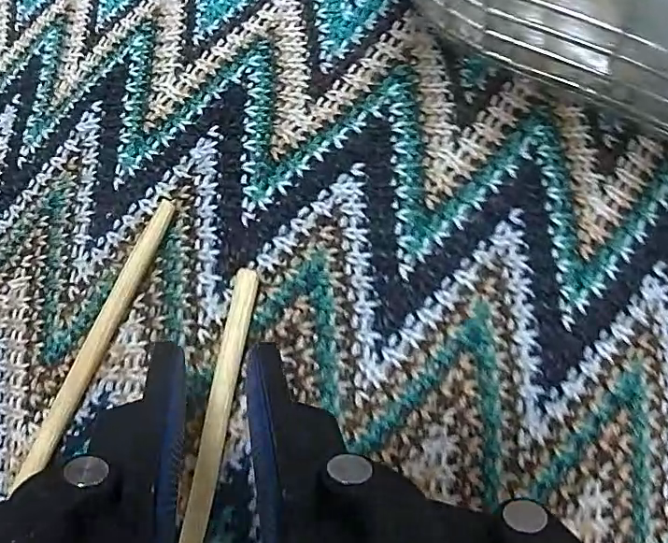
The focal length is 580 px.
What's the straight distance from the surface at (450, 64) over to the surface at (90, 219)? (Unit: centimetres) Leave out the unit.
11.2
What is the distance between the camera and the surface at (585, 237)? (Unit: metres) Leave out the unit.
0.134
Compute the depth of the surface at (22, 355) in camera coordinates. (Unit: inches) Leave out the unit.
5.9
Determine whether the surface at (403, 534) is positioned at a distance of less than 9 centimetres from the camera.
yes
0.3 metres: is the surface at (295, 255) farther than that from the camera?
no
